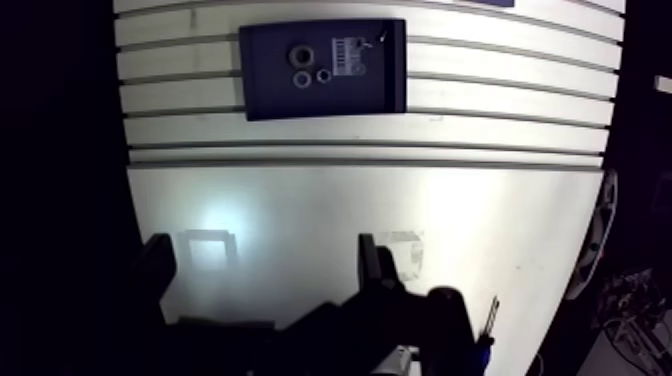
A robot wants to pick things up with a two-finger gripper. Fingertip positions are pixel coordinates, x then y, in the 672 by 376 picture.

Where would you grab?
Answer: [[283, 75], [321, 48]]

